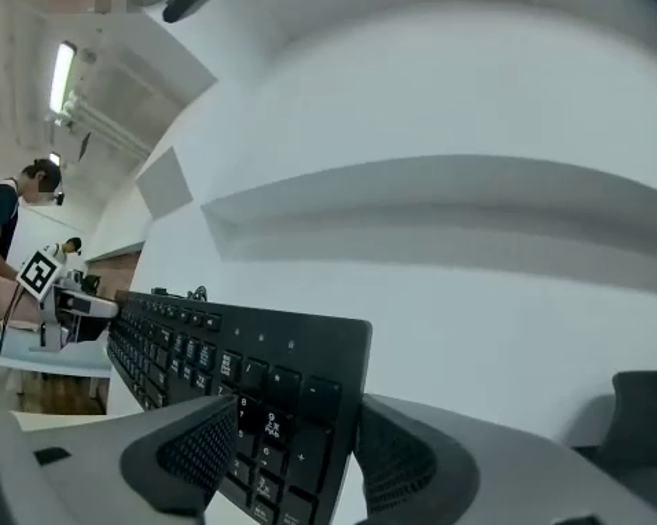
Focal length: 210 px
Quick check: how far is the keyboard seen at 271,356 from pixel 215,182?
75.1 cm.
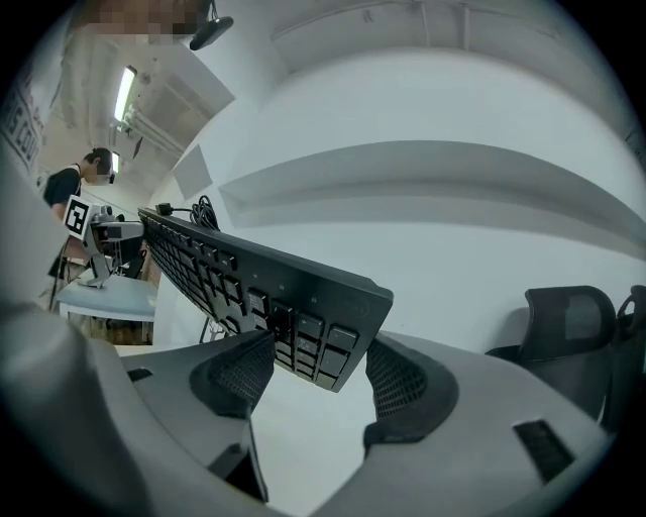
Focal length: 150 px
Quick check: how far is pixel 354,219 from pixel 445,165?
33.6 cm.
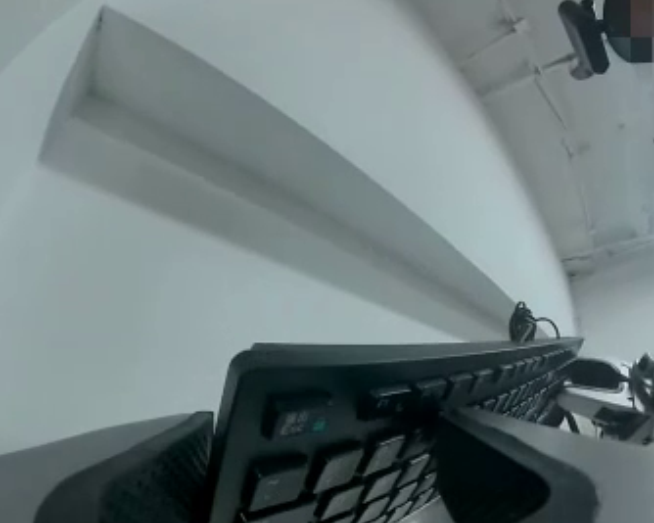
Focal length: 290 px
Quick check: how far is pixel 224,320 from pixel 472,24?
177.8 cm.
